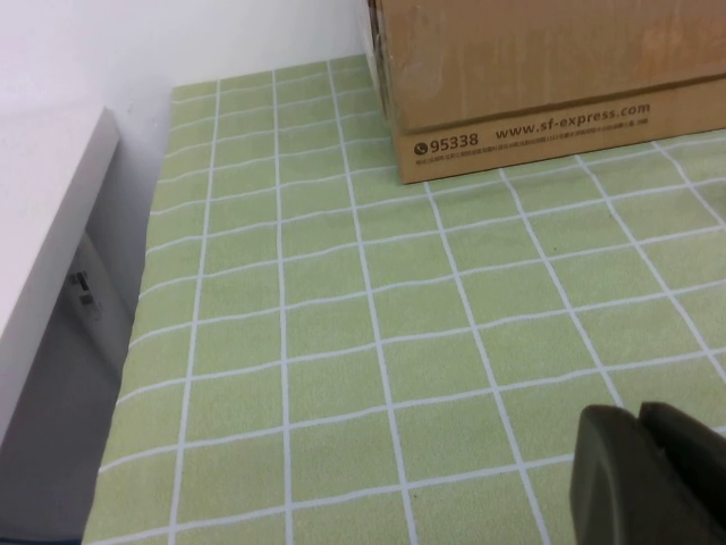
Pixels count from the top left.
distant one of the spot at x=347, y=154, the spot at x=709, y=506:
the spot at x=347, y=154
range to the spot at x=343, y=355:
35.3cm
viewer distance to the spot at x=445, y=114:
42.3cm
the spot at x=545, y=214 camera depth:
41.8cm
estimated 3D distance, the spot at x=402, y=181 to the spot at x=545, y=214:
10.0cm
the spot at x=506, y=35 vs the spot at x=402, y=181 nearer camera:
the spot at x=506, y=35
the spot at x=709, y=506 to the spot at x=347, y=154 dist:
44.1cm
